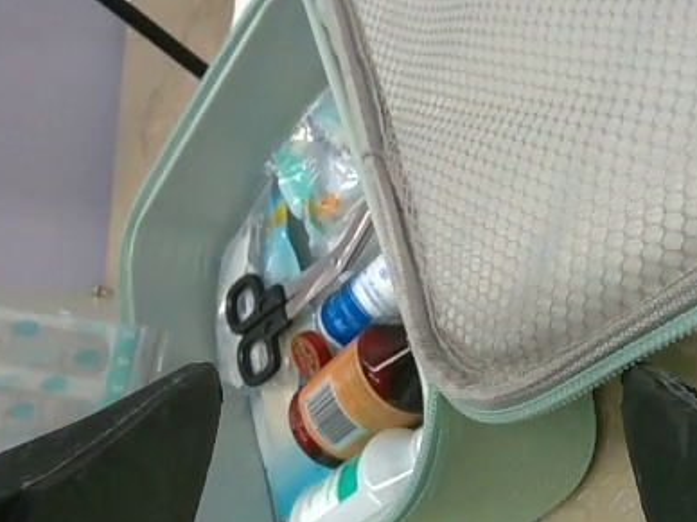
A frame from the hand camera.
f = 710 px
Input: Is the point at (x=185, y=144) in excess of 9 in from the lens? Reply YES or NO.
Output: YES
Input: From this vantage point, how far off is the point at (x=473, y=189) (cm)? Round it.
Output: Approx. 20 cm
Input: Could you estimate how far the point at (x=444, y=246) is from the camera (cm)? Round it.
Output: Approx. 20 cm
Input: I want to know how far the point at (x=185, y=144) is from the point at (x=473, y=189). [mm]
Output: Approx. 249 mm
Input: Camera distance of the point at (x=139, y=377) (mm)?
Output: Approx. 359 mm
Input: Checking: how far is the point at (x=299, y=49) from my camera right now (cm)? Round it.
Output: Approx. 36 cm
